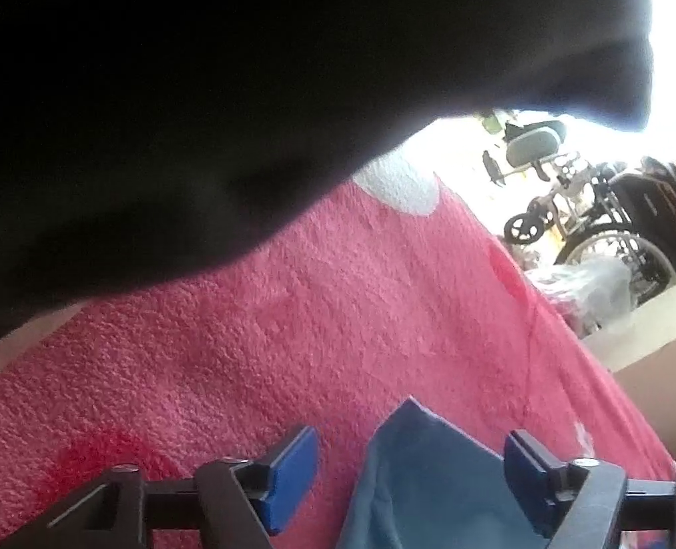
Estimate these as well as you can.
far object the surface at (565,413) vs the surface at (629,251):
surface at (629,251)
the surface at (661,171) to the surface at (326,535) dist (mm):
1809
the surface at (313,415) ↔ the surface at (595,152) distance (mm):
1894
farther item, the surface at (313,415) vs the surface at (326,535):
surface at (313,415)
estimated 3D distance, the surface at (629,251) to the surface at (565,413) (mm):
1523
